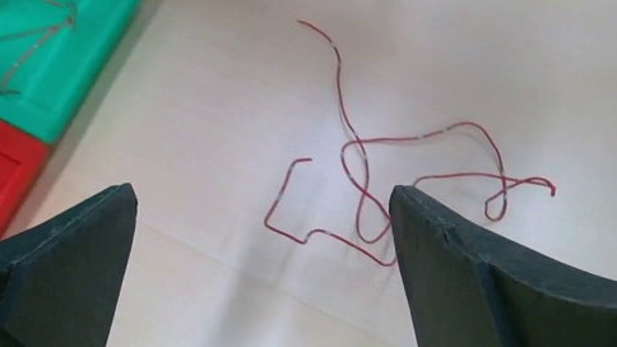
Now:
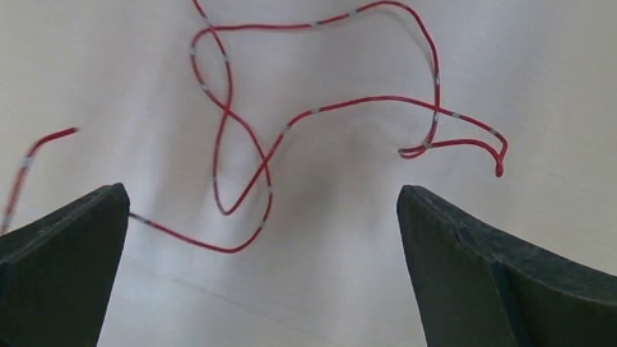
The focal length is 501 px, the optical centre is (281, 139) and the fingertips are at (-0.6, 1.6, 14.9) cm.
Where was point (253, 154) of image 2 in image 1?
[382, 222]
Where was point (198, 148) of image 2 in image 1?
[345, 218]
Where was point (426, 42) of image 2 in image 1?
[493, 148]
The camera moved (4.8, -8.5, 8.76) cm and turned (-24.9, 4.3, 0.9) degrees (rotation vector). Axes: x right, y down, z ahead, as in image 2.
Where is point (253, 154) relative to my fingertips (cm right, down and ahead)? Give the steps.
In image 1: (382, 222)
Lens distortion: small
Without the rotation = (382, 222) rotated by (24.9, -4.3, -0.9) degrees = (344, -1)
Parallax in y = -1 - 154 = -155 px
Pixels from centre = -1 - 139 = -140 px
Depth = (focal length · move down - pixels from centre · move ahead) / parallax = (501 · (-8.5) - (-140) · 8.76) / (-155) = (-4258.5 - (-1226.4)) / (-155) = -3032.1 / (-155) = 19.6 cm
Right of the camera = (x - centre x) · depth / focal length = (253 - 281) · 19.6 / 501 = -1.1 cm
Down from the camera = (y - centre y) · depth / focal length = (154 - 139) · 19.6 / 501 = 0.6 cm
From the fingertips = (right, down, depth) - fingertips = (-1.1, 0.6, 19.6) - (-0.6, 1.6, 14.9) = (-0.5, -1.0, 4.7) cm
Between the fingers? no
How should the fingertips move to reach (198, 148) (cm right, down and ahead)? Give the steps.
In image 1: (345, 218)
Lens distortion: small
Without the rotation = (345, 218) rotated by (24.9, -4.3, -0.9) degrees = (307, -5)
Parallax in y = -5 - 148 = -153 px
Pixels from centre = -5 - 139 = -144 px
Depth = (focal length · move down - pixels from centre · move ahead) / parallax = (501 · (-8.5) - (-144) · 8.76) / (-153) = (-4258.5 - (-1261.44)) / (-153) = -2997.06 / (-153) = 19.6 cm
Right of the camera = (x - centre x) · depth / focal length = (198 - 281) · 19.6 / 501 = -3.2 cm
Down from the camera = (y - centre y) · depth / focal length = (148 - 139) · 19.6 / 501 = 0.4 cm
From the fingertips = (right, down, depth) - fingertips = (-3.2, 0.4, 19.6) - (-0.6, 1.6, 14.9) = (-2.6, -1.2, 4.7) cm
Between the fingers? no
